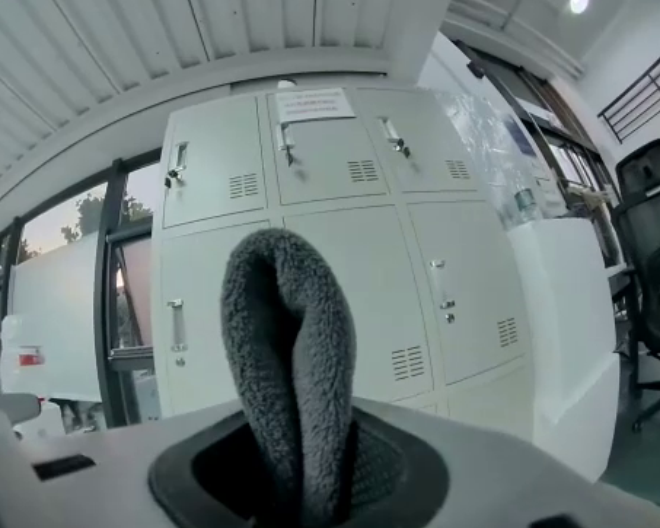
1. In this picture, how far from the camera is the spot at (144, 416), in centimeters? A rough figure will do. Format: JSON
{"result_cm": 101}
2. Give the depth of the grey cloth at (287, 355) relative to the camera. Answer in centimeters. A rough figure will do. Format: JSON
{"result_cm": 7}
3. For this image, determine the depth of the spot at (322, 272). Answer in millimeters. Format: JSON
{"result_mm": 70}
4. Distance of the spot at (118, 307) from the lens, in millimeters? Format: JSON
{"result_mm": 1072}
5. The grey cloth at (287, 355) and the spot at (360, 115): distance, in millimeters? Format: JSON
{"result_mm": 717}
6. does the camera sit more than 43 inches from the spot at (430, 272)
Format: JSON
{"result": false}
